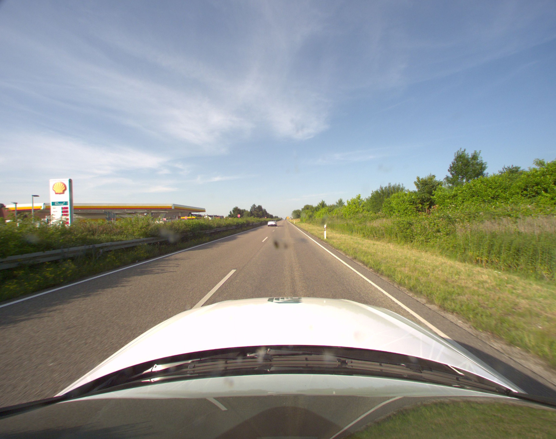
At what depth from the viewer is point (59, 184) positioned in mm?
22781

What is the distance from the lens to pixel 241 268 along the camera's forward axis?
6.59 m

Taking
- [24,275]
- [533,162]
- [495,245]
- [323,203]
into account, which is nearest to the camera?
[24,275]

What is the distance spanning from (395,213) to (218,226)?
78.5ft

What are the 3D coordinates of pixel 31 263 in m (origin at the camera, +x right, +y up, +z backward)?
(-6.18, -1.10, -5.13)

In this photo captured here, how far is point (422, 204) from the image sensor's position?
27505 mm

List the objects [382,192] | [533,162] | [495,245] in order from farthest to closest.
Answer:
[382,192] > [533,162] > [495,245]

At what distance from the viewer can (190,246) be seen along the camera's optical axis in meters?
12.3

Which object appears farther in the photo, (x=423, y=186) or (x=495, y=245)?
(x=423, y=186)

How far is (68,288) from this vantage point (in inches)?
188

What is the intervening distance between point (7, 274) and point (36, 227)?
6.67ft

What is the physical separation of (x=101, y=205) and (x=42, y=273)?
4520 cm

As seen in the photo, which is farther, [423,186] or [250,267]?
[423,186]

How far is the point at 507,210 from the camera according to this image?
476 inches

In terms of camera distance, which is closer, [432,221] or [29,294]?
[29,294]

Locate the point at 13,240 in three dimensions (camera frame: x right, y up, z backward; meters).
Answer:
(-6.92, -0.56, -5.36)

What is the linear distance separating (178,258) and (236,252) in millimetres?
2420

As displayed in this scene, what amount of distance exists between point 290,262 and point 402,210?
25655 millimetres

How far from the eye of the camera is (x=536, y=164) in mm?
19040

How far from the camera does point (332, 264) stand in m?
6.91

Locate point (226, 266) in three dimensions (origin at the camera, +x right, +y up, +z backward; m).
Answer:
(-1.80, -1.56, -6.75)

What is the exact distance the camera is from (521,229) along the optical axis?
8.15m

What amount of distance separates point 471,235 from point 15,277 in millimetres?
15305
